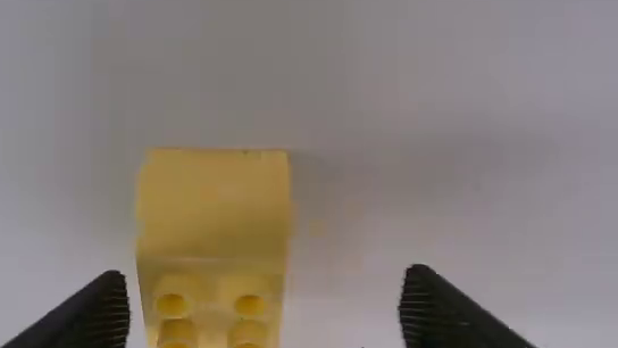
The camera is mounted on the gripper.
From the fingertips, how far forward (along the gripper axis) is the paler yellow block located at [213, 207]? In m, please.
Ignoring sideways offset, the paler yellow block located at [213, 207] is ahead of the fingertips along the tool axis by 0.005 meters.

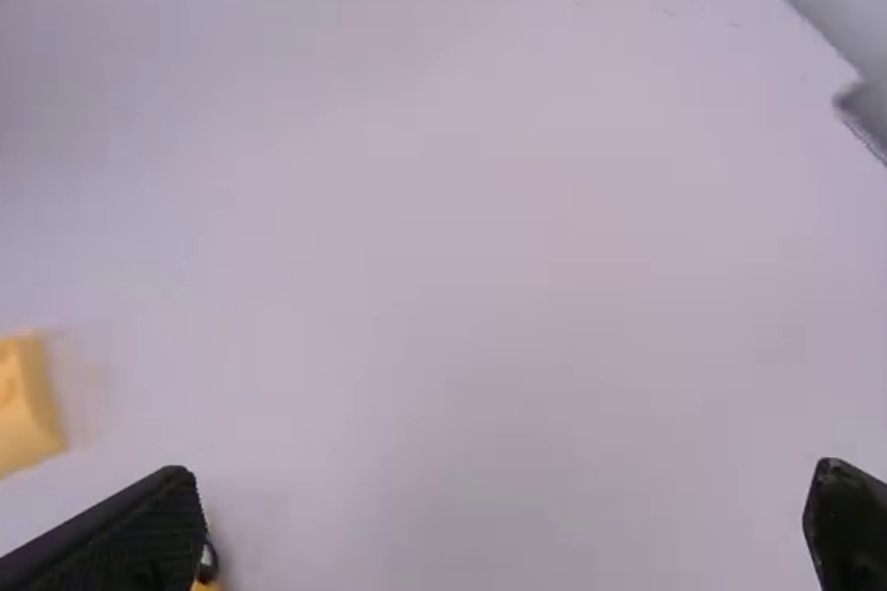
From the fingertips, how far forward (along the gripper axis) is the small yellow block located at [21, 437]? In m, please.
Ignoring sideways offset, the small yellow block located at [21, 437] is ahead of the fingertips along the tool axis by 0.107 meters.

